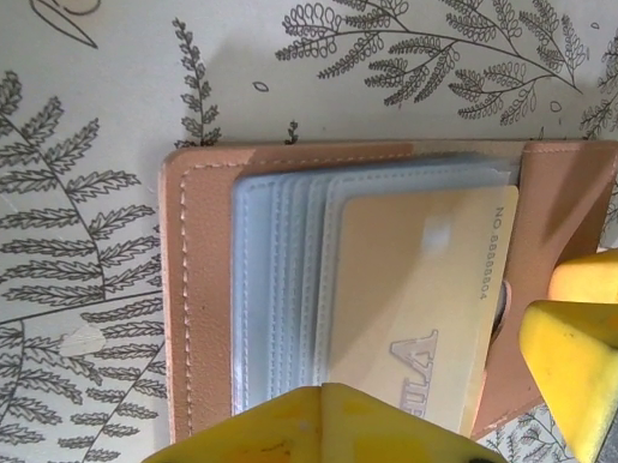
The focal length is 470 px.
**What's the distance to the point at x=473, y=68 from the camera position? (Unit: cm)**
Roughly 11.9 cm.

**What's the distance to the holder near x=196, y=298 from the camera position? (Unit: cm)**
Roughly 8.9 cm.

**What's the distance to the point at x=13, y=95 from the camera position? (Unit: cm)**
Roughly 6.9 cm.

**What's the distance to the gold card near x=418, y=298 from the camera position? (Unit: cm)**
Roughly 11.2 cm.

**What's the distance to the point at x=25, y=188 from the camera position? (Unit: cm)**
Roughly 7.3 cm.

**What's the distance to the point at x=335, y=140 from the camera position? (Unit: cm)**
Roughly 10.2 cm.

